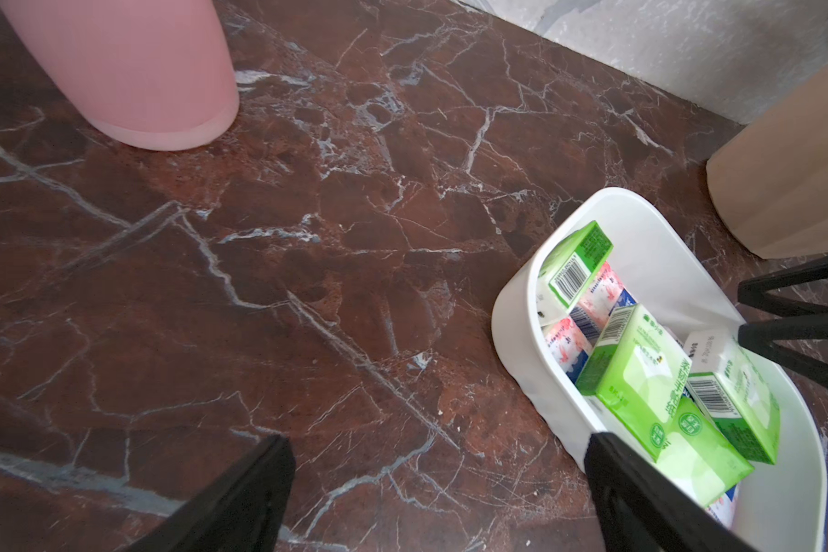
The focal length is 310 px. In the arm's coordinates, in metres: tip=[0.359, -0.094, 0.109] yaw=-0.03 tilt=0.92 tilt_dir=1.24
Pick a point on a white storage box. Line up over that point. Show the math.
White storage box: pixel (782, 495)
Where the gripper would land: (377, 431)
Offset right in the picture: about 0.278 m
Offset up in the picture: about -0.041 m
Picture right, in the arm's axes = (cos(yaw), sin(yaw)) = (cos(-0.03), sin(-0.03)) = (1.000, -0.030)
Picture up, in the arm's axes = (-sin(yaw), cos(yaw)) = (0.030, 1.000)
Move = offset right * picture right + offset up * picture up = 0.278 * (1.000, -0.030) + (-0.041) * (0.030, 1.000) = (0.277, -0.049) m
Goal = tip + move = (0.359, -0.094) + (0.277, -0.049) = (0.636, -0.143) m
Distance to move = sqrt(0.277^2 + (-0.049)^2) = 0.281 m
Lined up before moving (within 0.02 m)? 0.281 >= 0.02, so no
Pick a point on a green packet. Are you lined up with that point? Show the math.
Green packet: pixel (635, 372)
Where the gripper would land: (377, 431)
Offset right in the picture: about 0.141 m
Offset up in the picture: about 0.030 m
Picture right, in the arm's axes = (cos(yaw), sin(yaw)) = (cos(-0.03), sin(-0.03)) = (1.000, -0.030)
Picture up, in the arm's axes = (-sin(yaw), cos(yaw)) = (0.030, 1.000)
Move = offset right * picture right + offset up * picture up = 0.141 * (1.000, -0.030) + 0.030 * (0.030, 1.000) = (0.142, 0.026) m
Goal = tip + move = (0.359, -0.094) + (0.142, 0.026) = (0.501, -0.068) m
Distance to move = sqrt(0.142^2 + 0.026^2) = 0.144 m
Lined up (within 0.02 m)? 0.144 >= 0.02, so no
